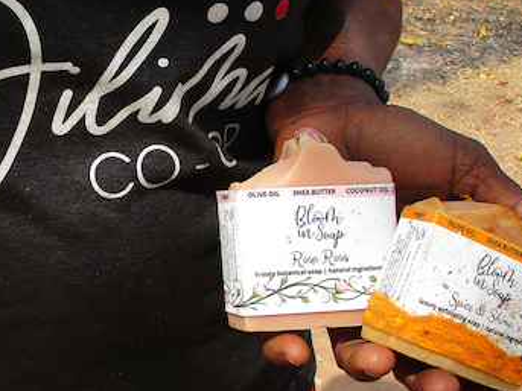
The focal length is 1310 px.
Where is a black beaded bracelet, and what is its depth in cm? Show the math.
Location: (341, 70)
Endpoints: (291, 69), (384, 81)
Size in the image = √((384 − 291)² + (81 − 69)²) = 94 px
Physical size ≈ 4.9 cm
Depth = focal length × physical size ÷ size in the image = 1310 × 4.9 ÷ 94 = 68.3 cm
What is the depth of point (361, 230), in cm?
65.5
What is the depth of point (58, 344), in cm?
62.4
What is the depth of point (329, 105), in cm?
67.0
